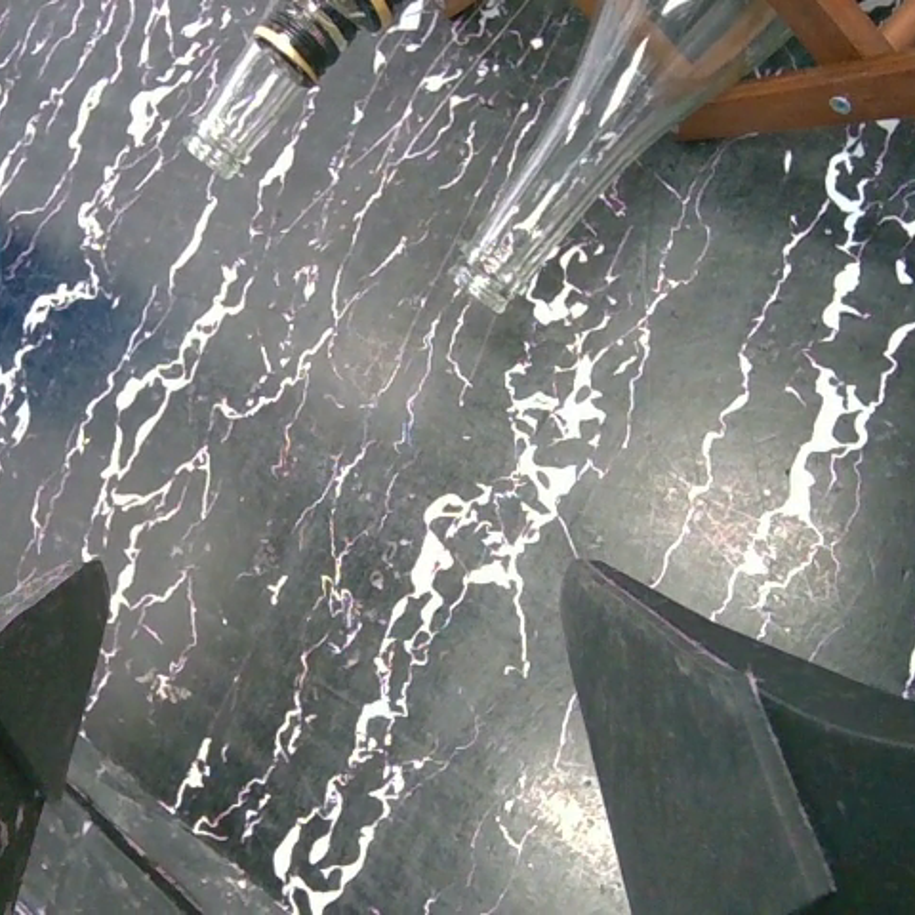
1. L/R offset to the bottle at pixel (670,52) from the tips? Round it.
That's 13 centimetres to the right.
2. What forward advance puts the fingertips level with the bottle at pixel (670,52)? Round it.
Roughly 23 centimetres.
